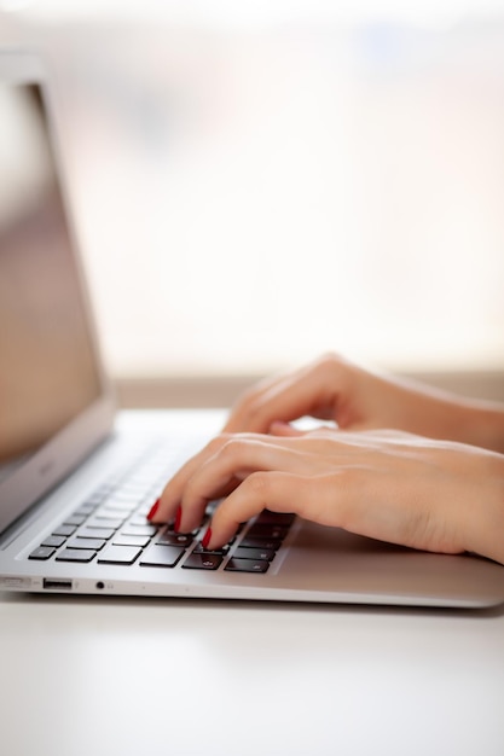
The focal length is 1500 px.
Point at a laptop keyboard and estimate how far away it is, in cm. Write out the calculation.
Location: (150, 542)
Edge pixels: (53, 528), (281, 542)
Apparent size = sqrt((281 - 53)^2 + (542 - 528)^2) = 228 px
True size ≈ 10.4 cm
Distance from the camera = focal length * true size / apparent size = 1500 * 10.4 / 228 = 68.4 cm
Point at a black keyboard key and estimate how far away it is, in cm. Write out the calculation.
Location: (162, 556)
Edge pixels: (140, 559), (184, 552)
Apparent size = sqrt((184 - 140)^2 + (559 - 552)^2) = 45 px
True size ≈ 1.9 cm
Distance from the camera = focal length * true size / apparent size = 1500 * 1.9 / 45 = 63.3 cm
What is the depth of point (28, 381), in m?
0.778
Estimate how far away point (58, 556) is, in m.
0.663
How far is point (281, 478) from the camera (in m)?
0.661
